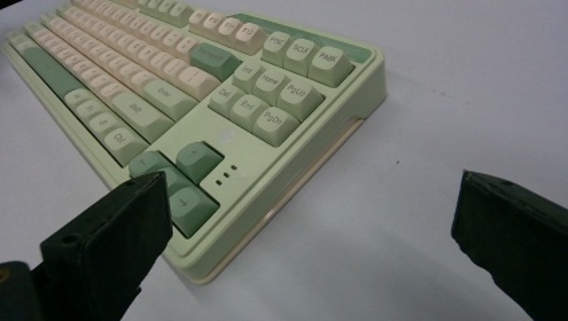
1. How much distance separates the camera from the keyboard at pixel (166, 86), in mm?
about 180 millimetres
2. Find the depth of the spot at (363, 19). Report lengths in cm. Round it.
about 24 centimetres
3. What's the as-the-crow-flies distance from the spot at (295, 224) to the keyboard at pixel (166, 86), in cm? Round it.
about 12 centimetres
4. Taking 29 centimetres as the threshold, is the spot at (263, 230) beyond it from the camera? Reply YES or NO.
NO
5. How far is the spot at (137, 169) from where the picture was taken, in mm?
about 143 millimetres
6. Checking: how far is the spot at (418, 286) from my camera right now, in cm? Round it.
about 12 centimetres
